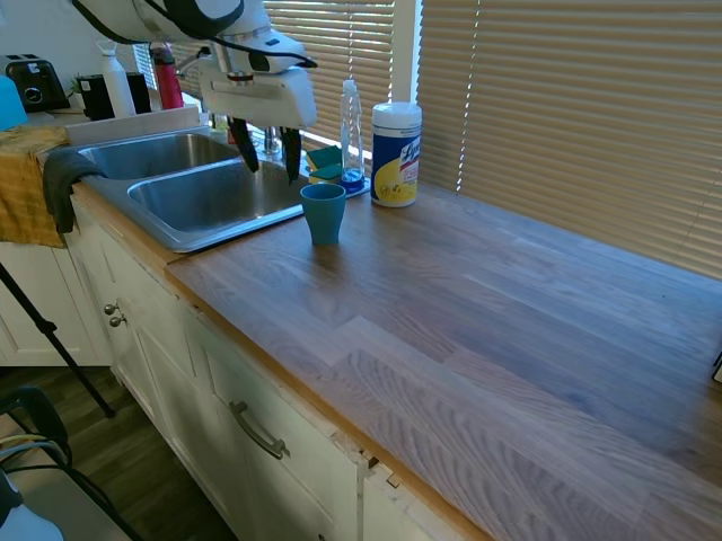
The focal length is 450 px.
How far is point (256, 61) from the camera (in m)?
0.570
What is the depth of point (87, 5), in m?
0.499
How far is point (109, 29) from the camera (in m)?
0.525
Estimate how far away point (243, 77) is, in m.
0.605
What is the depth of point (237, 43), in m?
0.566
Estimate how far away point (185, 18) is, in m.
0.473
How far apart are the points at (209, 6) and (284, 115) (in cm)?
16.4
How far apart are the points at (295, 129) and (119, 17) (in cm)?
24.1
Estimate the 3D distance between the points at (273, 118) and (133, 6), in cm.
20.7
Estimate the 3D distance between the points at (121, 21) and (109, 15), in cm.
1.3
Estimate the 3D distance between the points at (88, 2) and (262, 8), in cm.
19.5
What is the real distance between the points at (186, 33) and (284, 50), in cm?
12.5
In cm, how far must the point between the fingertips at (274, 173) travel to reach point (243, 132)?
7.8
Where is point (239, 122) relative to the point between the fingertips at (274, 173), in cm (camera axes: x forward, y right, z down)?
-3.9, -4.7, -7.0
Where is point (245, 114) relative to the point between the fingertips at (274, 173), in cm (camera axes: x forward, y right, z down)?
-7.1, -3.0, -7.1
